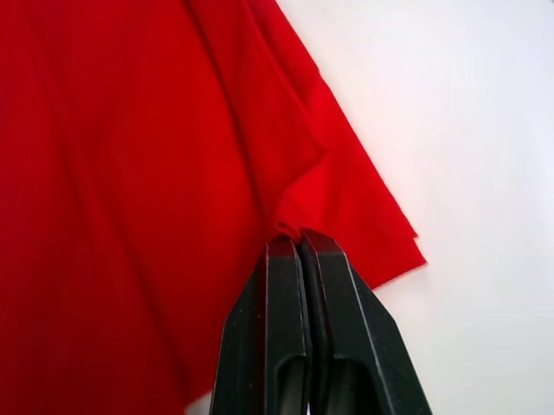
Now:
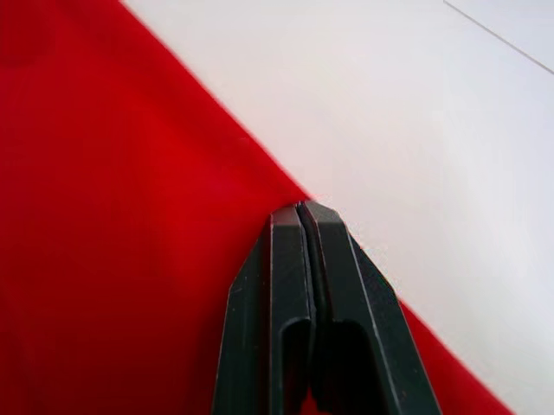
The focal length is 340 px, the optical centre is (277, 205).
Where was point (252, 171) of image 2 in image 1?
[263, 19]
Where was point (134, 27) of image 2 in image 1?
out of view
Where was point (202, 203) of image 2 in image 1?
[228, 32]
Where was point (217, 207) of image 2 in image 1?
[236, 36]
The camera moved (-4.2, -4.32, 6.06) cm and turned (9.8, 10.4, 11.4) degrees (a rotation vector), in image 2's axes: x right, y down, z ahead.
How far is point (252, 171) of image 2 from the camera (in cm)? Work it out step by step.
In image 1: (263, 19)
Lens distortion: small
With the camera's turn undone = (263, 19) rotated by (-9.8, -10.4, -11.4) degrees = (174, 96)
Disparity in x = 174 - 252 = -78 px
Pixels from centre = 174 - 277 = -103 px
Depth = (focal length * move right - pixels from centre * move ahead) / disparity = (340 * (-4.2) - (-103) * 6.06) / (-78) = (-1428 - (-624.18)) / (-78) = -803.82 / (-78) = 10.3 cm
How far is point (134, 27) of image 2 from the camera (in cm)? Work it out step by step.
In image 1: out of view, so can't triangulate
Depth by eye ~ 11.8 cm
